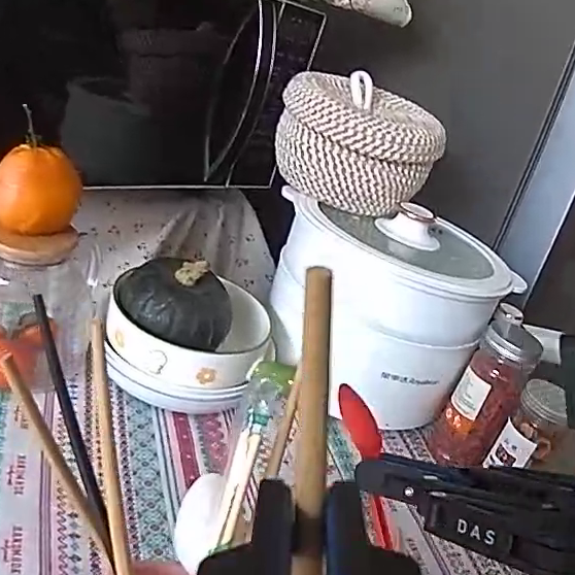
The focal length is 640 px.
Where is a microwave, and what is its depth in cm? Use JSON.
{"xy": [142, 57], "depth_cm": 57.3}
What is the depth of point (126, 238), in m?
0.723
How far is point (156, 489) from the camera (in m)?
0.459
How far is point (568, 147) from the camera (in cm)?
71.2
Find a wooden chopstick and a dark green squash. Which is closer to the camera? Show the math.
Wooden chopstick: at (114, 508), depth: about 24.3 cm
Dark green squash: at (171, 299), depth: about 51.6 cm
Compare the depths: 24.3 < 51.6
Answer: wooden chopstick
